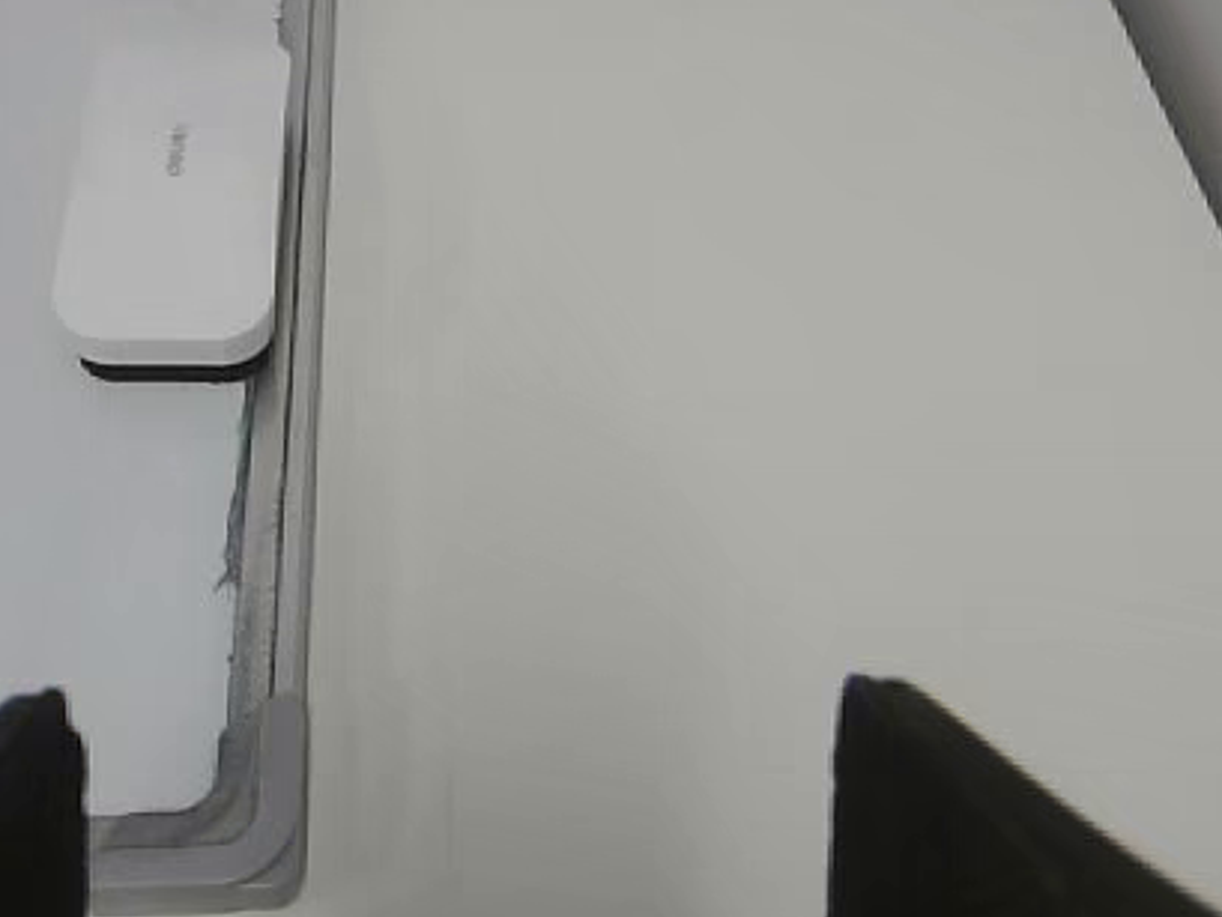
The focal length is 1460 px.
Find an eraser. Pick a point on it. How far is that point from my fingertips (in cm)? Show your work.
Where the fingertips would meet: pixel (455, 787), depth ≈ 12.1 cm
Eraser: pixel (168, 207), depth ≈ 43.7 cm
Ahead = object depth - fingertip depth = 43.7 - 12.1 = 31.6 cm
Right of the fingertips ≈ -8.9 cm
Down from the fingertips ≈ -10.7 cm
Distance = √(ahead² + right² + down²) = √(31.6² + (-8.9)² + (-10.7)²) = 34.5 cm
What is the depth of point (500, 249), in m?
0.470
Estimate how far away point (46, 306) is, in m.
0.435
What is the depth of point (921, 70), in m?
0.534
